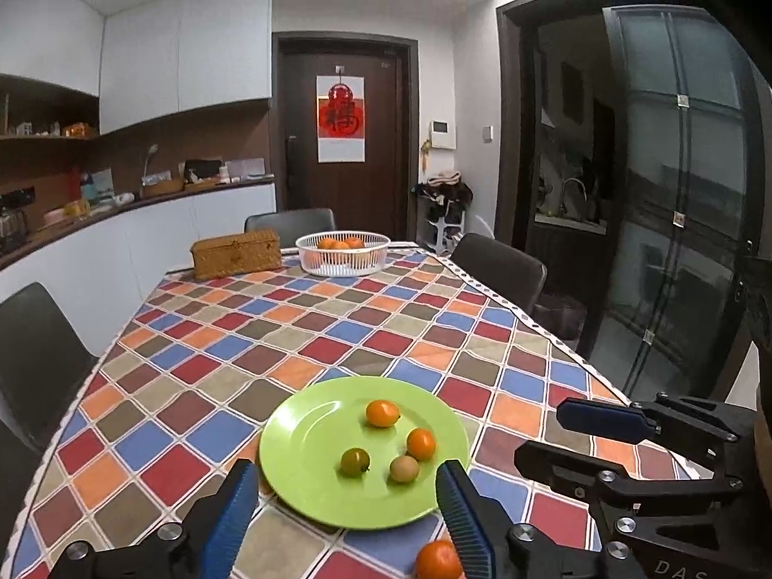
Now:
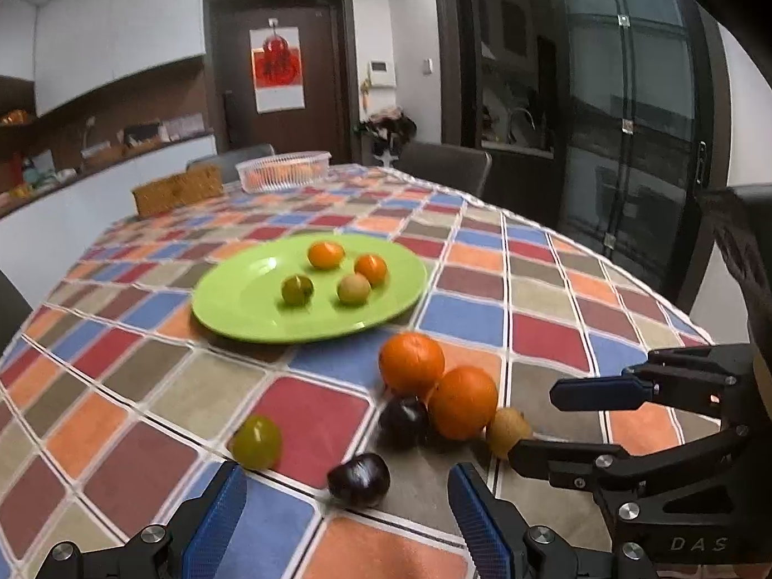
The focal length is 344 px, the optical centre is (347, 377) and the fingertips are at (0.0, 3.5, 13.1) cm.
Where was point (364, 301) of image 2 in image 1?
[413, 481]
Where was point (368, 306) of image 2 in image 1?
[415, 485]
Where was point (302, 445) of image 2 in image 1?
out of view
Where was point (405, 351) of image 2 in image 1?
[437, 563]
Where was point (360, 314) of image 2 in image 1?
[407, 497]
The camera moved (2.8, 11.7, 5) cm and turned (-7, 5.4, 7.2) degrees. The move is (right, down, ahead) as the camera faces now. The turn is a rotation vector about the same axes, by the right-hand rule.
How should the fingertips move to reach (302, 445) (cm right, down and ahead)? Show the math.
Same point in image 1: out of view, so can't triangulate
Estimated depth ≈ 18.7 cm
Right of the camera = (x - centre x) × depth / focal length = (302 - 347) × 18.7 / 344 = -2.4 cm
Down from the camera = (y - centre y) × depth / focal length = (445 - 377) × 18.7 / 344 = 3.7 cm
Offset = (right, down, depth) - fingertips = (-2.4, 3.7, 18.7) - (0.0, 3.5, 13.1) = (-2.4, 0.2, 5.6) cm
Would closing now pinch that exact spot? no
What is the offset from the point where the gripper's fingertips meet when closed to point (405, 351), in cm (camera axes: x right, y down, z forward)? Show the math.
Same point in image 1: (437, 563)
Lens distortion: too large to triangulate
Estimated depth ≈ 19.4 cm
Right of the camera = (x - centre x) × depth / focal length = (405 - 347) × 19.4 / 344 = 3.3 cm
Down from the camera = (y - centre y) × depth / focal length = (351 - 377) × 19.4 / 344 = -1.5 cm
Offset = (right, down, depth) - fingertips = (3.3, -1.5, 19.4) - (0.0, 3.5, 13.1) = (3.3, -5.0, 6.3) cm
Would closing now pinch that exact spot? no
